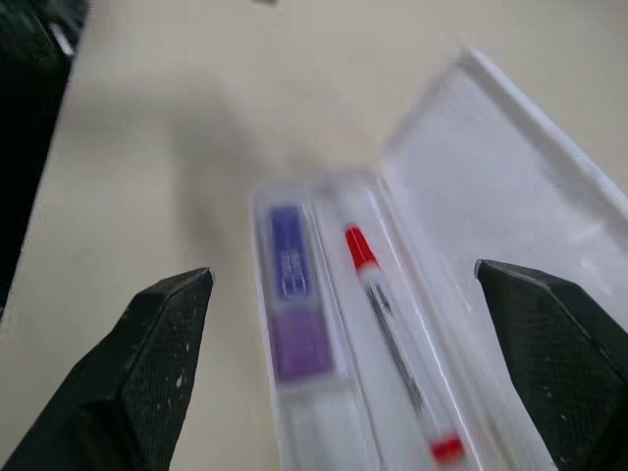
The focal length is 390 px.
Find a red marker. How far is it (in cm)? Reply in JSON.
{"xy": [437, 424], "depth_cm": 17.4}
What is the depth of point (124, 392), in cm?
5.7
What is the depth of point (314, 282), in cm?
21.3
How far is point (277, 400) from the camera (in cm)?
18.7
